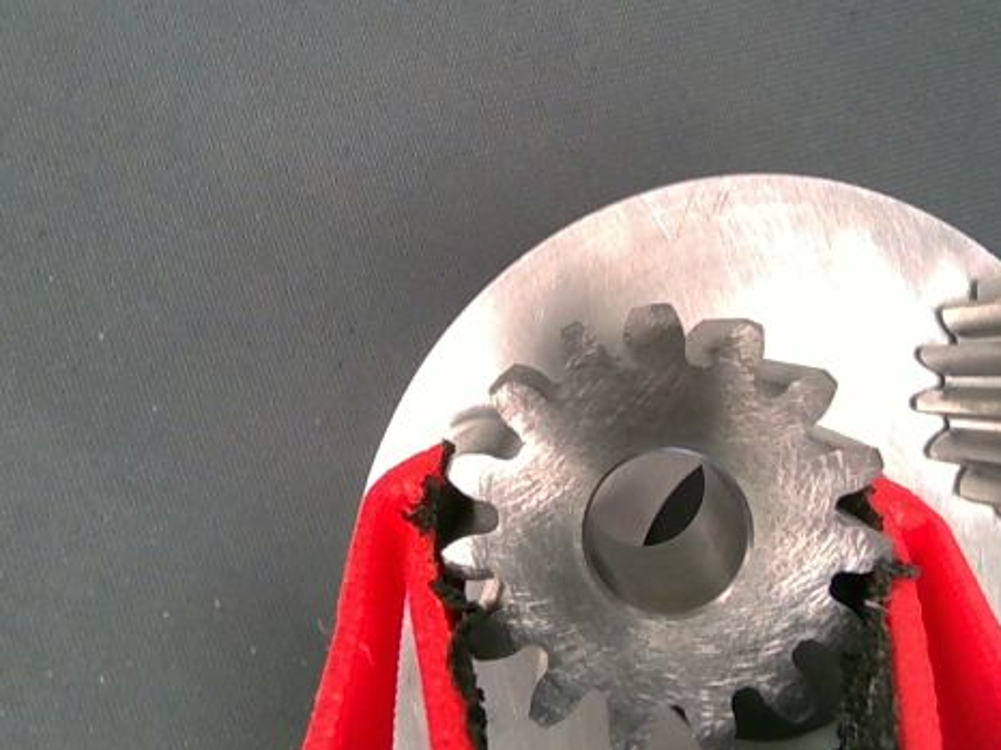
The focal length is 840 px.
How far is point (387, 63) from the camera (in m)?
0.134
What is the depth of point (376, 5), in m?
0.135
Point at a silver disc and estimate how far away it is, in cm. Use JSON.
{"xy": [845, 271], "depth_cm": 13.2}
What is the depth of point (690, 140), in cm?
14.2
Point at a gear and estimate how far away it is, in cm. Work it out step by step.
Pixel: (692, 617)
Edges: (562, 333), (778, 715)
Apparent size = √((778 - 562)² + (715 - 333)²) = 439 px
True size ≈ 4.0 cm
Distance = focal length × true size / apparent size = 840 × 4.0 / 439 = 7.7 cm
